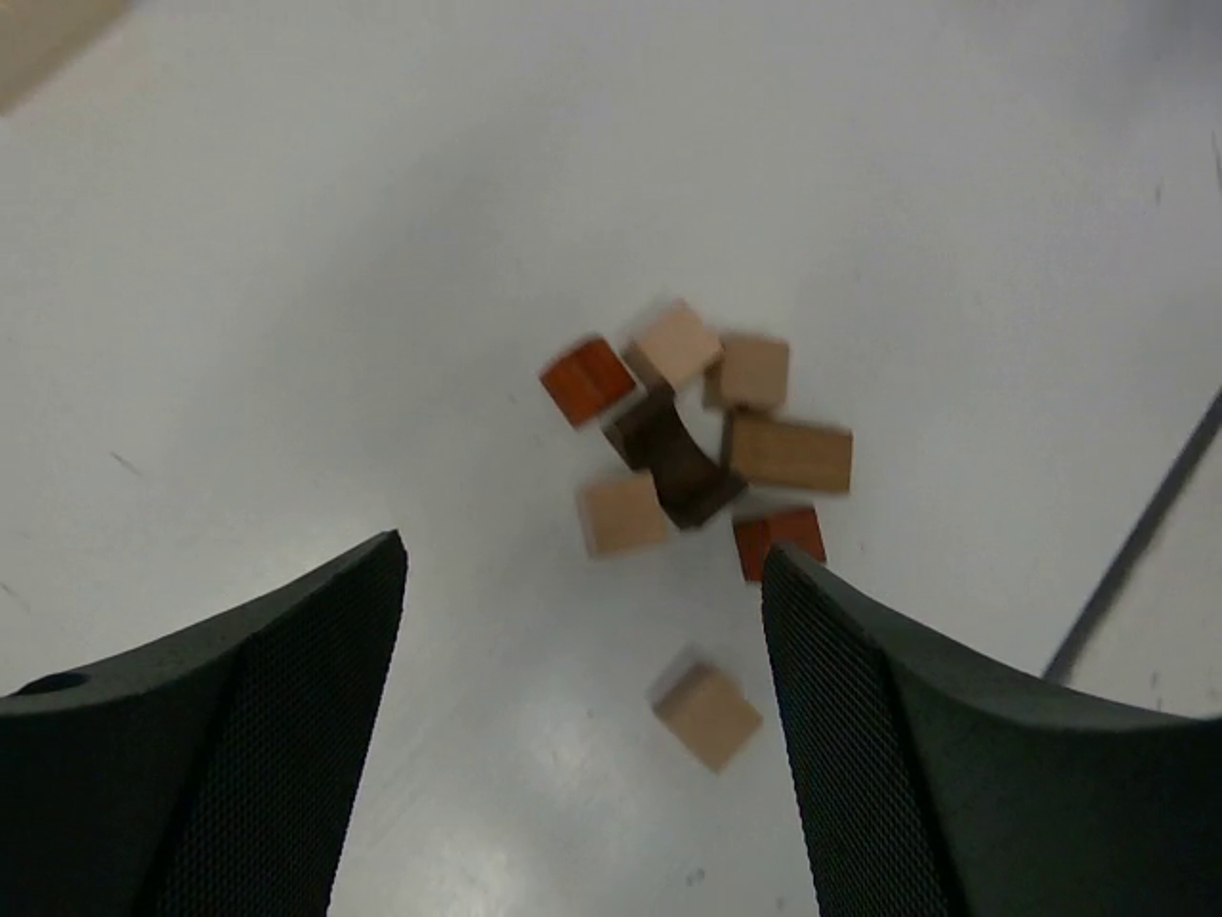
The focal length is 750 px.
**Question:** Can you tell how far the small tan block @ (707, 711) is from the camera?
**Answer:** 29.9 centimeters

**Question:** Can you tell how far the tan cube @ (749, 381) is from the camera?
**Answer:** 32.3 centimeters

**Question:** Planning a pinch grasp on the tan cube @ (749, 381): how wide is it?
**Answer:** 3.5 centimeters

